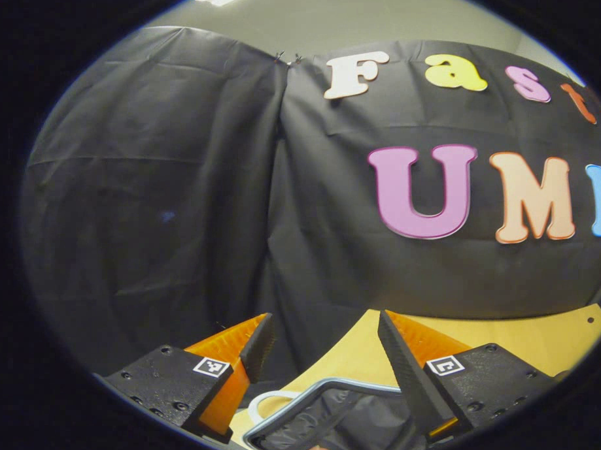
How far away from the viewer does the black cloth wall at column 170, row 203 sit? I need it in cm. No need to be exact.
54 cm
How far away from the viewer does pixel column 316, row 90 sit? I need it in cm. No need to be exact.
59 cm
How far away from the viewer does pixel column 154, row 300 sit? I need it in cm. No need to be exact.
49 cm
